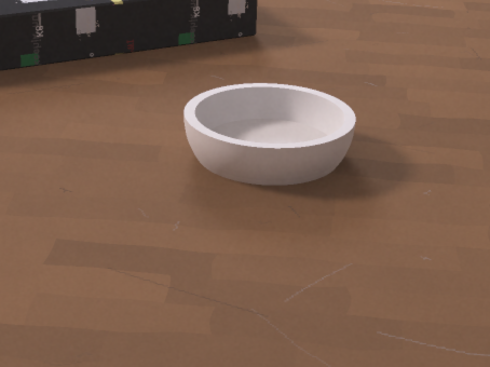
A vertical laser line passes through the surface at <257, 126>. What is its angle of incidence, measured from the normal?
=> 0 deg
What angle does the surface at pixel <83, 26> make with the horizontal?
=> 90 deg
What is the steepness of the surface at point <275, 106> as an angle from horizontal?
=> 76 deg
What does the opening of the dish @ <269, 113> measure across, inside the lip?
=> 4.9 cm
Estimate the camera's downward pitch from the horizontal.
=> 26 deg
